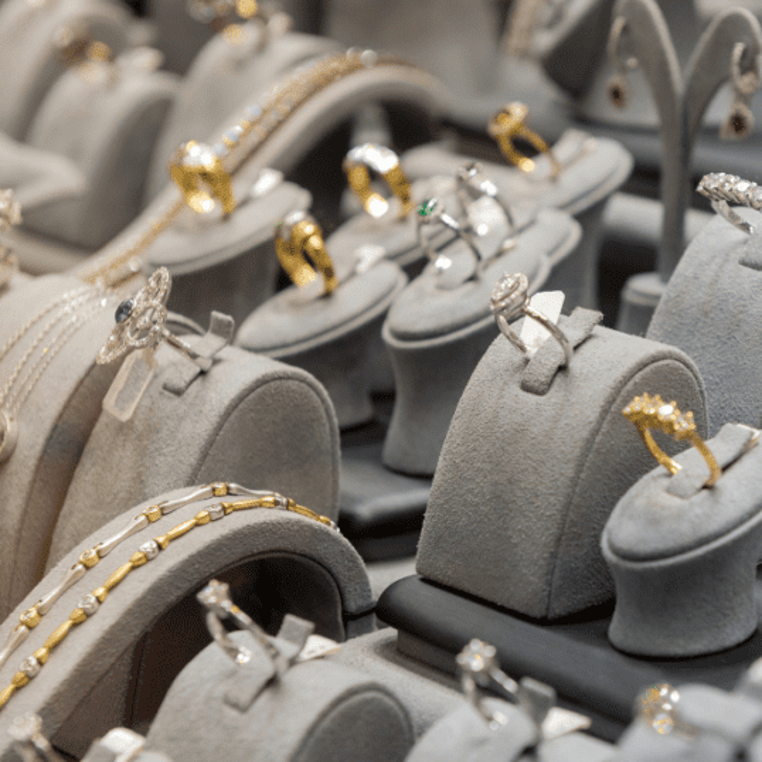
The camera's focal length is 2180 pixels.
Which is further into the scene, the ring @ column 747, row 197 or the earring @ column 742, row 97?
The earring is further away.
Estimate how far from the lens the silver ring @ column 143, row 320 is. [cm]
About 44.8 centimeters from the camera.
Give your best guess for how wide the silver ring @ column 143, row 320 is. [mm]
Maybe 22 millimeters.
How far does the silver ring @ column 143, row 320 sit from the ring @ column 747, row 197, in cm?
It's about 12.6 centimeters.
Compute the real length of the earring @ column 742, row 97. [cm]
About 2.4 centimeters, I think.
